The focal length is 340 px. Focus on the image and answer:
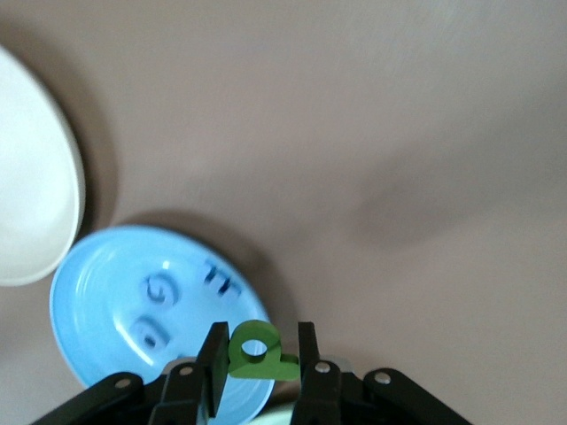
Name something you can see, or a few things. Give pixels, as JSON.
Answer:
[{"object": "green letter", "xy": [259, 354]}]

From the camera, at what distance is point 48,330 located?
336 mm

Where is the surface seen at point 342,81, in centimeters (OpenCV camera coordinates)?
(3.5, -8.3, 21.3)

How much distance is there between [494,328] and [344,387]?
0.605 ft

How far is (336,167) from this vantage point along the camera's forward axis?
23.0 cm

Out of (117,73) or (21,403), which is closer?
(117,73)

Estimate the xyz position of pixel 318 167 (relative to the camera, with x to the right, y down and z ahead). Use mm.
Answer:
(22, -31, 233)

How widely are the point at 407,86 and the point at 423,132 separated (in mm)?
30

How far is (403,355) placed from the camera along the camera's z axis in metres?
0.263

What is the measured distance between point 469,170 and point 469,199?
0.019 meters

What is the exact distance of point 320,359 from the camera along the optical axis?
0.397 feet

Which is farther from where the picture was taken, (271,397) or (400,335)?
(271,397)

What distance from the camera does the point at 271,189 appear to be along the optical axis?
0.802 ft

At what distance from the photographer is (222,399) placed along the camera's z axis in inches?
12.00

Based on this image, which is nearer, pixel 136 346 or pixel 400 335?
pixel 400 335

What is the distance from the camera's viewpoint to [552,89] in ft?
0.631

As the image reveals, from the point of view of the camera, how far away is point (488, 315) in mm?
239

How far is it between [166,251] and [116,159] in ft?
0.264
